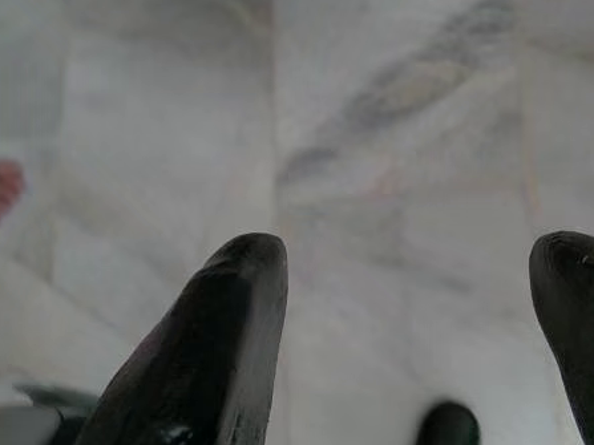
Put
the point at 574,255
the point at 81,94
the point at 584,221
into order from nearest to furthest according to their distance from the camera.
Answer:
the point at 574,255 → the point at 584,221 → the point at 81,94

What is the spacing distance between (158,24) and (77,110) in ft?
0.60

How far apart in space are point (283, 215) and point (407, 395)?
0.27 meters

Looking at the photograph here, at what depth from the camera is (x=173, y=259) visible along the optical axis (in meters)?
0.74

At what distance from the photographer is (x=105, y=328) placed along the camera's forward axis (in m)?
0.76

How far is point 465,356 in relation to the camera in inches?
24.53

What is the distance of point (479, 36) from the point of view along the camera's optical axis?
2.262 feet

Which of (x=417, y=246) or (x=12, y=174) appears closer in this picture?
(x=417, y=246)

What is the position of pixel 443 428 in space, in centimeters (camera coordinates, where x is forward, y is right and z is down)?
(60.6, 16.5, 23.3)

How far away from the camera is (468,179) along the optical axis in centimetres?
65.8

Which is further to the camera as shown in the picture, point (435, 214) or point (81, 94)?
point (81, 94)

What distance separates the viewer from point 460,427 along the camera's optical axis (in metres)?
0.60

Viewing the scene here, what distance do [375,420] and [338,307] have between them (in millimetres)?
138

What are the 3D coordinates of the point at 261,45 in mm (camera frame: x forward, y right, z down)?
(790, -52, -258)

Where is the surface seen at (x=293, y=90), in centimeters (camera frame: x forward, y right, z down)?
(75.0, -0.5, -18.2)

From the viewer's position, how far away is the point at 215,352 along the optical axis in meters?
0.06

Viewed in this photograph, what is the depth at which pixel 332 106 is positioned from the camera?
722 millimetres

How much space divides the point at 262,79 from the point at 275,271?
0.71 meters

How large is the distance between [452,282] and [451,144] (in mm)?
173

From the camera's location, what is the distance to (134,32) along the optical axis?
0.85 meters

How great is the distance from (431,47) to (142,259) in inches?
19.08

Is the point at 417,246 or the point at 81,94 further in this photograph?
the point at 81,94

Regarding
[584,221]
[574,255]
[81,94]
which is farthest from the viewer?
[81,94]
